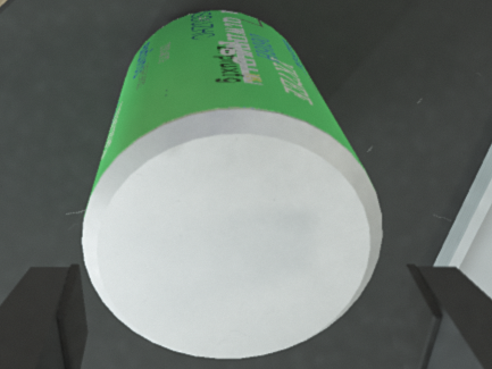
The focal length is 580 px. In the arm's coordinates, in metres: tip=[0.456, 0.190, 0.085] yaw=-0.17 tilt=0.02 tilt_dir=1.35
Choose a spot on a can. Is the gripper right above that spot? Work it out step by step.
Can: pixel (227, 195)
Spot straight below the gripper: (231, 227)
Error right in the picture ≈ -0.001 m
Error up in the picture ≈ 0.008 m
Picture right, in the arm's axes = (cos(yaw), sin(yaw)) = (cos(-0.17), sin(-0.17)) = (0.986, -0.169)
Picture up, in the arm's axes = (-sin(yaw), cos(yaw)) = (0.169, 0.986)
Move = error right · picture right + error up · picture up = -0.001 · (0.986, -0.169) + 0.008 · (0.169, 0.986) = (0.000, 0.008) m
New position = tip + move = (0.456, 0.190) + (0.000, 0.008) = (0.456, 0.198) m
Distance to move = √(0.000² + 0.008²) = 0.008 m
Lined up (within 0.02 m)? 0.008 < 0.02, so yes
